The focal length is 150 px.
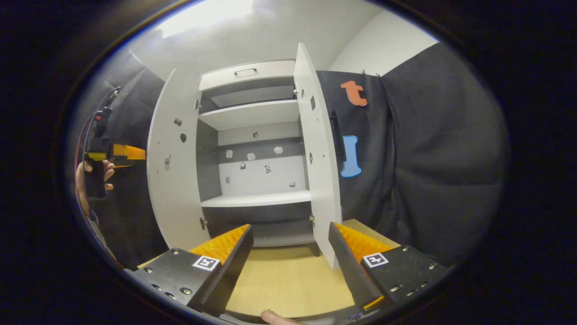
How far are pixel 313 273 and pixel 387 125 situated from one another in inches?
45.91

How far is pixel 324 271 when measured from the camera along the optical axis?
16.52 inches

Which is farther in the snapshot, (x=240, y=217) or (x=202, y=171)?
(x=240, y=217)

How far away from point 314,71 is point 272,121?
1.765ft

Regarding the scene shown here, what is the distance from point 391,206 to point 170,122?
1.504 metres

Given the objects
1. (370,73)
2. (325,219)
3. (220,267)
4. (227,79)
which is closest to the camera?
(220,267)

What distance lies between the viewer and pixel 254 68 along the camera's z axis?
1.758 ft

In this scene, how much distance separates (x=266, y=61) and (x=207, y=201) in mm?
843

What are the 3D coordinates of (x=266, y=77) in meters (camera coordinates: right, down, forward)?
(-0.106, -0.464, 0.546)

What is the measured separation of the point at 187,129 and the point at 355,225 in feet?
3.677

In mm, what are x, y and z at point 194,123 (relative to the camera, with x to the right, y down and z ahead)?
(-439, -220, 537)

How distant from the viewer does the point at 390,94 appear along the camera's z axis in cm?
83.9

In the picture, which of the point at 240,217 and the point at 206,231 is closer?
the point at 206,231

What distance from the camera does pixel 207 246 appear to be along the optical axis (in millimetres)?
90

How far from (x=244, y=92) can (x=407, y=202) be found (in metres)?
1.393

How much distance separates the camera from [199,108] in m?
0.559

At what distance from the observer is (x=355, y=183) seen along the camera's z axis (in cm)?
91.7

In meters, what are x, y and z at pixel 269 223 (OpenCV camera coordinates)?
(-0.123, 0.396, 0.815)

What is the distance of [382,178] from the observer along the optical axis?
3.007ft

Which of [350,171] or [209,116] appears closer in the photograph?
[209,116]

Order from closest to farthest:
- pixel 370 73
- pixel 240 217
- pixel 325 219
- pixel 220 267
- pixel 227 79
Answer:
pixel 220 267, pixel 325 219, pixel 227 79, pixel 240 217, pixel 370 73

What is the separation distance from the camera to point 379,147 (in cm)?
88.8

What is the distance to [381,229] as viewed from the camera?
3.148 ft
